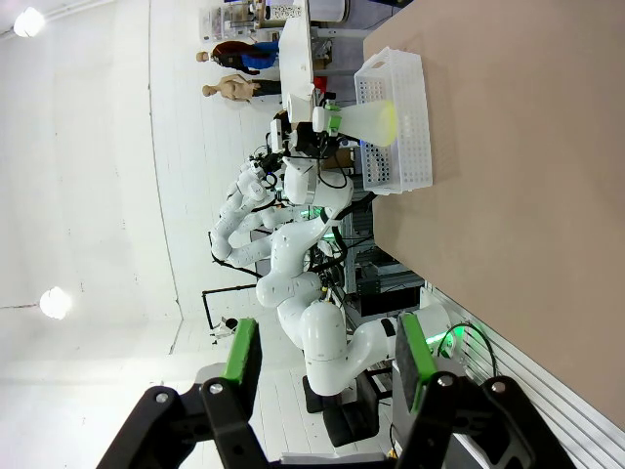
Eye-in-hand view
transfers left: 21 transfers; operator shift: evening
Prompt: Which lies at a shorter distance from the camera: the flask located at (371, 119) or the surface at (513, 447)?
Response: surface at (513, 447)

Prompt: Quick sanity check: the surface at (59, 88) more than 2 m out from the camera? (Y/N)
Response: Y

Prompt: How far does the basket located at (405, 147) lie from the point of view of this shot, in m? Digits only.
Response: 0.666

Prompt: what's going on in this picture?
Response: it's a sideways view of a workspace with white robot arms, a tan table with a holey white basket on it, and two people standing in the background.

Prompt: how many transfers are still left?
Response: 21 transfers

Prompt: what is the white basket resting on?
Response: it's on the tan tabletop, near its edge.

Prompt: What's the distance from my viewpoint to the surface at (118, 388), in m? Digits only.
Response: 3.330

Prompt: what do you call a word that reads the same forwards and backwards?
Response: a palindrome

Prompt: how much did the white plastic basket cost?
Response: i can't tell its price from a photo.

